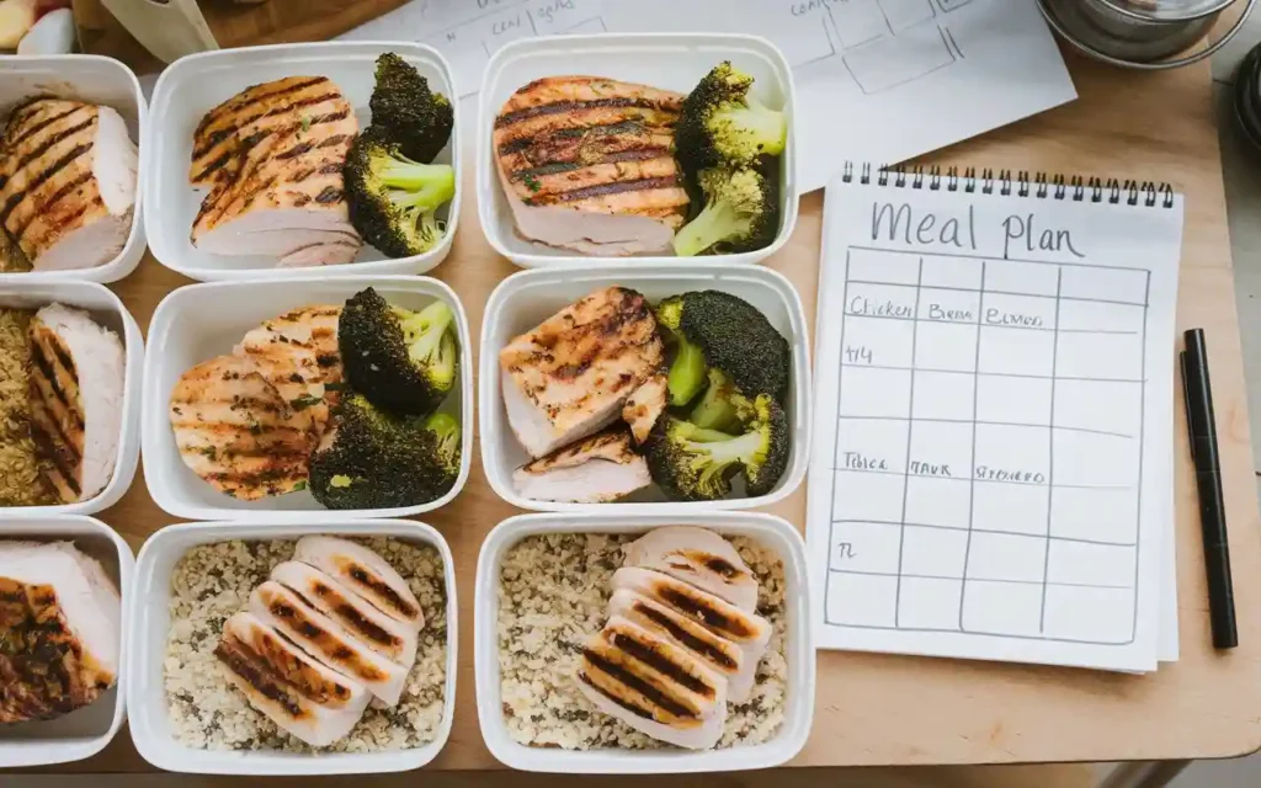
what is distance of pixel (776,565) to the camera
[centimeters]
64.7 centimeters
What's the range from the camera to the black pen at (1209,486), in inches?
26.4 inches
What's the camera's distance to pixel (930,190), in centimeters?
68.7 centimeters
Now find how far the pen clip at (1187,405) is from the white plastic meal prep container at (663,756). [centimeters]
28.2 centimeters
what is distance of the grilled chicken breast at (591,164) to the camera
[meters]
0.663 meters
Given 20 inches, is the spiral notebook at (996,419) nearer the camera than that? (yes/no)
no
